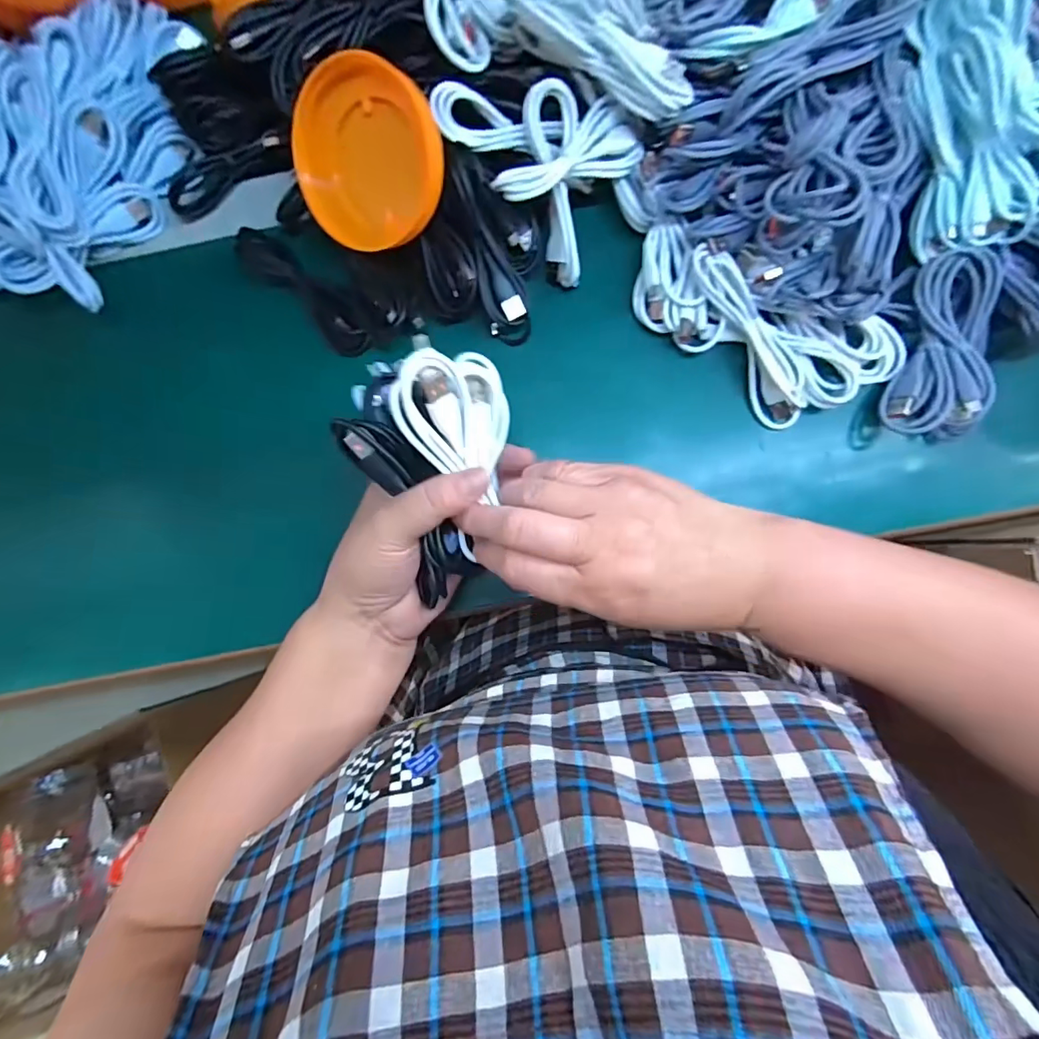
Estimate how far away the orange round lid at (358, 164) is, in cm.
31.9
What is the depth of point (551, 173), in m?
0.302
